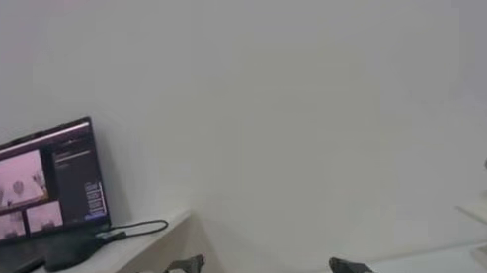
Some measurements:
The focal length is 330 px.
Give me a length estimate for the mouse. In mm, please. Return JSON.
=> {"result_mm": 99}
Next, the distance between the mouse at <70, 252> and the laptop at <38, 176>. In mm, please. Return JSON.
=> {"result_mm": 387}
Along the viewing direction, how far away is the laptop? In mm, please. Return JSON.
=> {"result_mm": 761}
